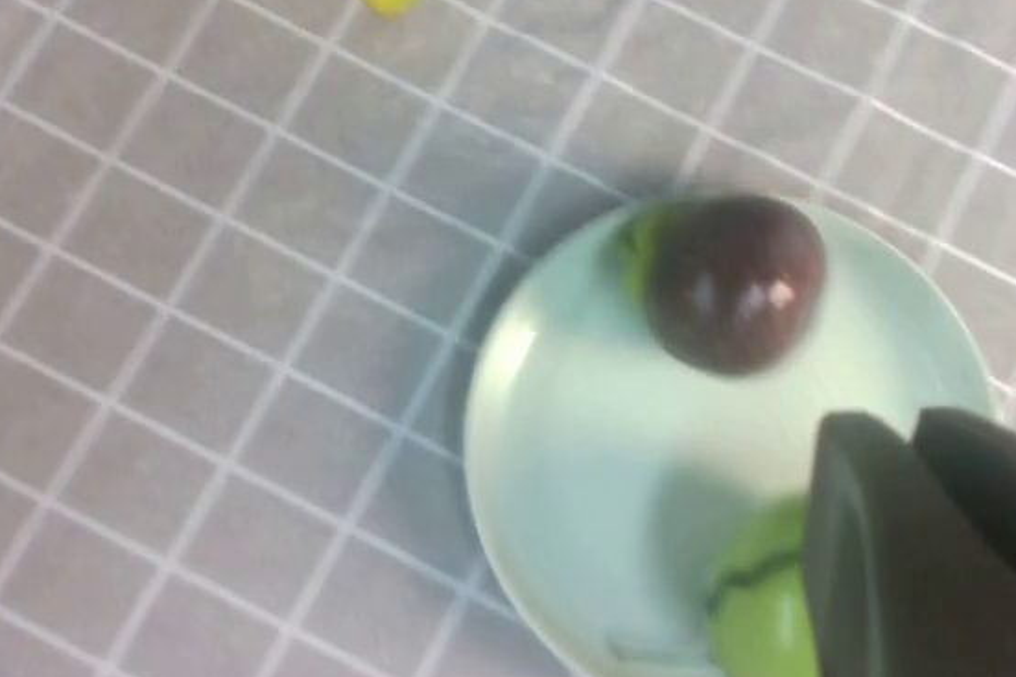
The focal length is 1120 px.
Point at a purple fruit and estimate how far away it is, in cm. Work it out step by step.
Pixel: (736, 273)
Edges: (715, 371), (755, 195)
Apparent span = sqrt((755 - 715)^2 + (371 - 195)^2) = 180 px
Physical span: about 6.2 cm
Distance = focal length * physical span / apparent span = 1120 * 6.2 / 180 = 38.6 cm
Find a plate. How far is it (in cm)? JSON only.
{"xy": [618, 462], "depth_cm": 41.0}
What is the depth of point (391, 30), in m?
0.454
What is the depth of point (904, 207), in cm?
44.4
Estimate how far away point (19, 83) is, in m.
0.439
